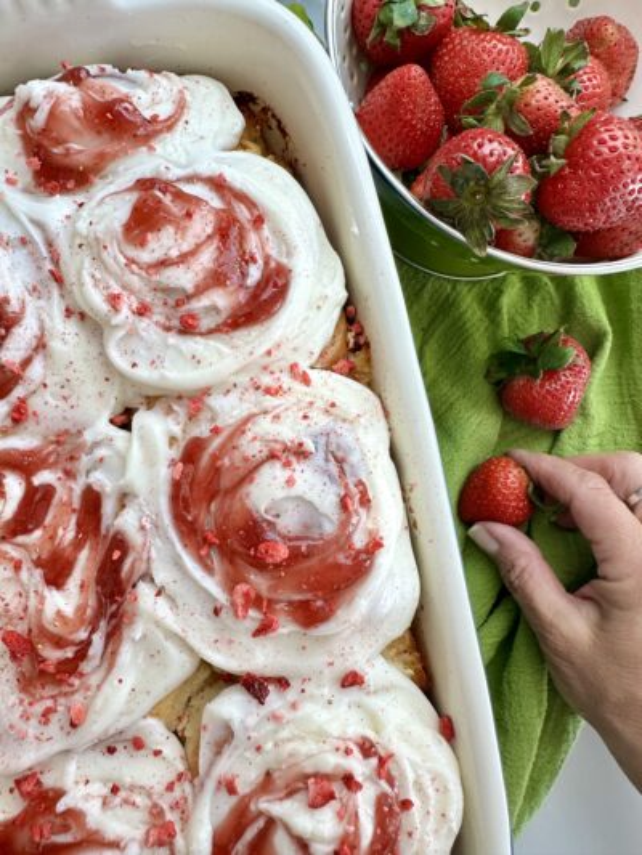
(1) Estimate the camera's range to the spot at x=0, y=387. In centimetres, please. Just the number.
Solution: 50.4
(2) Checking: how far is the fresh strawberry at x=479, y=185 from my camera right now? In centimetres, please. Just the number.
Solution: 53.6
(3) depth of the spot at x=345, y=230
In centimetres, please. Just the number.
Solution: 53.4
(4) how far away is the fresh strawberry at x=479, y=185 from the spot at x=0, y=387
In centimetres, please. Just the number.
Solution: 19.3
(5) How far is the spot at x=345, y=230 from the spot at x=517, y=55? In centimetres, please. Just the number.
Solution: 10.7
